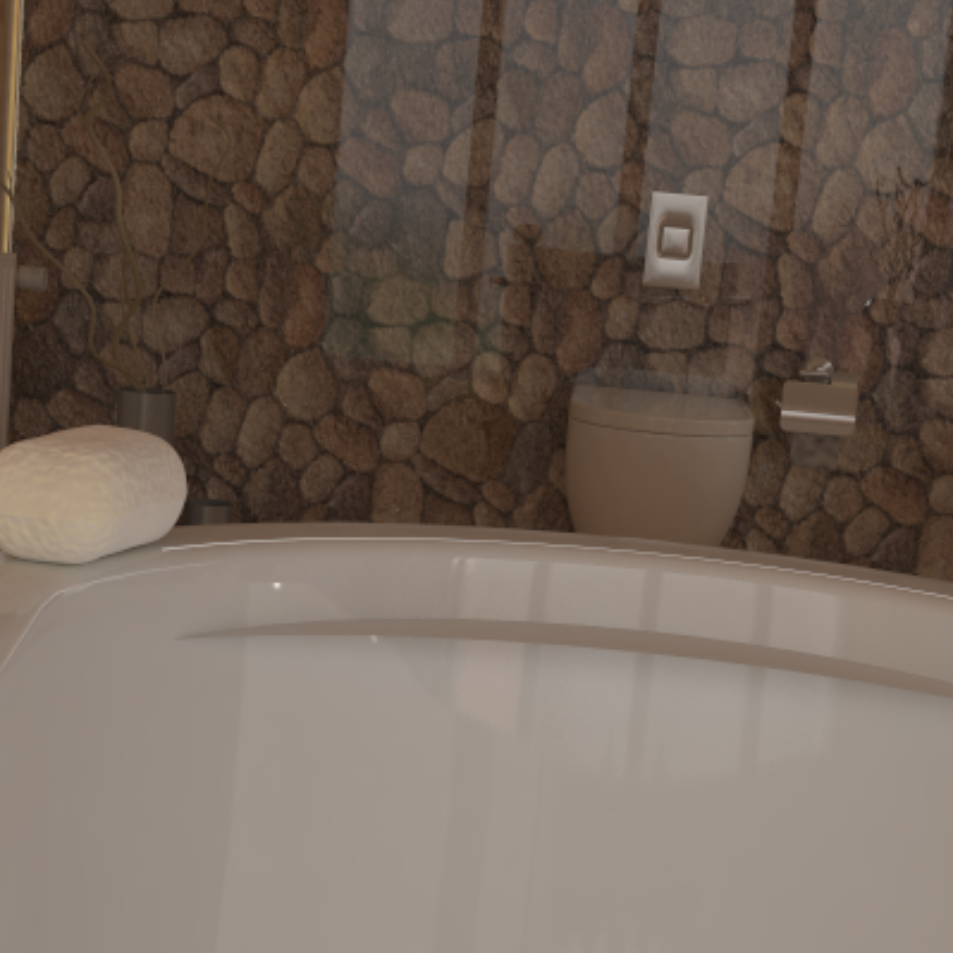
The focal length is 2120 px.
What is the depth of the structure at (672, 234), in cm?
450.3
